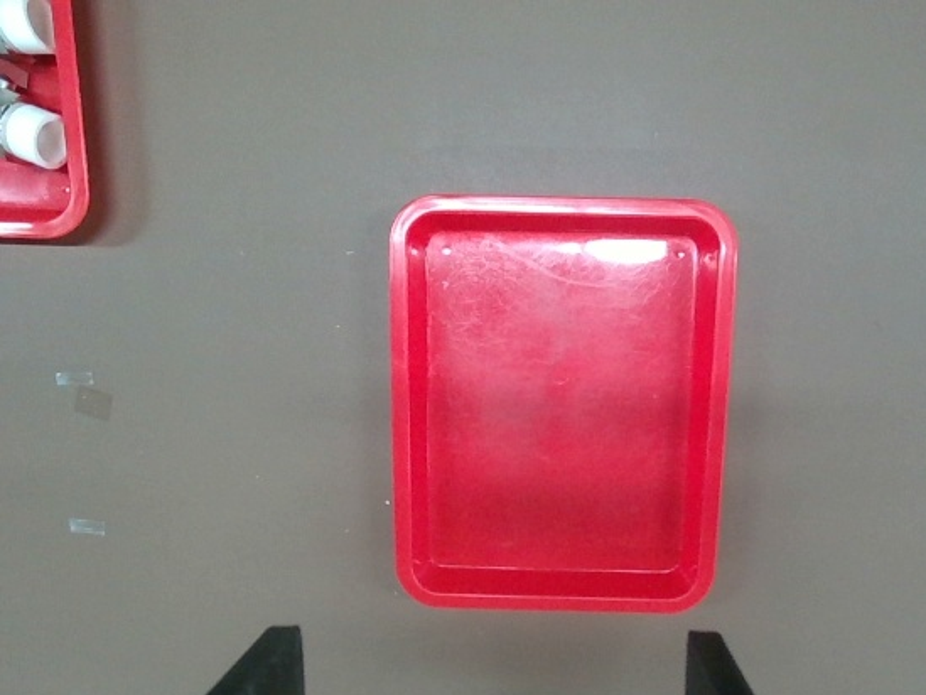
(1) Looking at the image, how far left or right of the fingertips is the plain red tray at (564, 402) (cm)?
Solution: 3.1 cm right
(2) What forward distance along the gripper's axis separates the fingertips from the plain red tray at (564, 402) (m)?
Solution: 0.383 m
